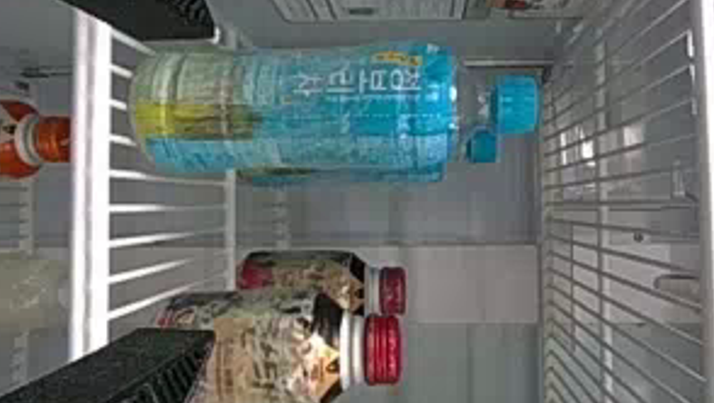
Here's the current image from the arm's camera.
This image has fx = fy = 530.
Estimate the distance from the camera to the surface at 499,93. Use a full sentence.
Answer:
Along the camera's viewing axis, the surface at 499,93 is 26.1 centimeters out.
depth of the surface at 380,319
Use a full sentence.
Answer:
The surface at 380,319 sits 29.1 centimeters from the camera.
What's the z-distance of the surface at 350,98 from the camera? Use a full sentence.
Answer:
From the look of it, the surface at 350,98 is 25.6 centimeters from the camera.
Please report the distance between the lens and the surface at 370,71. Use a full sentence.
Answer:
In camera coordinates, the surface at 370,71 has a depth of 25.7 centimeters.
The surface at 253,333 — depth? Use a full sentence.
Answer:
The distance from the camera to the surface at 253,333 is 27.7 centimeters.
Find which of the surface at 195,25 and the surface at 380,311 lies farther from the camera. Use a full sentence.
Answer:
Looking at the surface at 195,25 and the surface at 380,311, the one further back is the surface at 380,311.
I'm wondering how far the surface at 499,93 is from the surface at 253,333. Use a full sentence.
Answer:
The segment joining the surface at 253,333 and the surface at 499,93 has a length of 17.5 centimeters.
